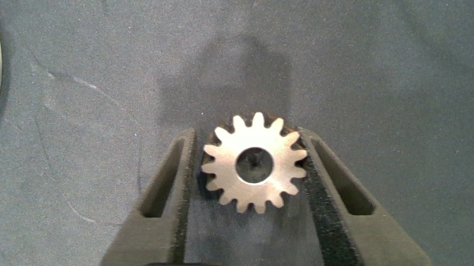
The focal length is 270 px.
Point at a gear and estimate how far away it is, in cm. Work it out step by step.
Pixel: (252, 139)
Edge pixels: (251, 203), (258, 112)
Size in the image = sqrt((258 - 251)**2 + (203 - 112)**2) = 91 px
Real size ~ 3.5 cm
Depth = focal length * real size / size in the image = 270 * 3.5 / 91 = 10.4 cm
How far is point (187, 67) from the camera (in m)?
0.124
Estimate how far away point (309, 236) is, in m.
0.144
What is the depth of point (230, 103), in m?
0.127
